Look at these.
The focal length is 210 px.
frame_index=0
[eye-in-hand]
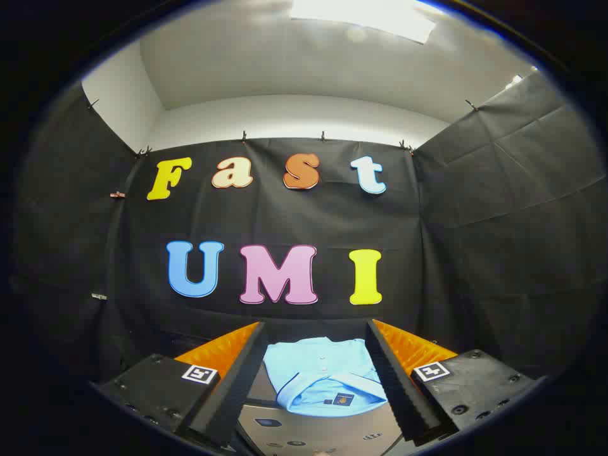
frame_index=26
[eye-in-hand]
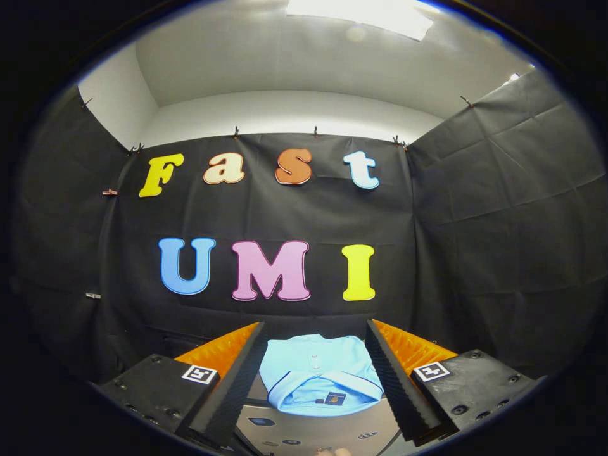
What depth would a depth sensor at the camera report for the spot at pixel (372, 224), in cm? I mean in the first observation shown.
about 98.6 cm
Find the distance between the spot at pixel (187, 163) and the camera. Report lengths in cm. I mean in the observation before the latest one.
about 112.5 cm
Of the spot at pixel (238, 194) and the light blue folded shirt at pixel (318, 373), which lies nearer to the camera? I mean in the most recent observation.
the light blue folded shirt at pixel (318, 373)
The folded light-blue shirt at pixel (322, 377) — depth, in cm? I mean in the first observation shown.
about 27.8 cm
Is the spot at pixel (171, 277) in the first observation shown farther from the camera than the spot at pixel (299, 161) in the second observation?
nope
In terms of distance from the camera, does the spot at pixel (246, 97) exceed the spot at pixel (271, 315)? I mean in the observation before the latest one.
yep
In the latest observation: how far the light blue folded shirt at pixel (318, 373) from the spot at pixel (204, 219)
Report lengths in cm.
about 91.6 cm
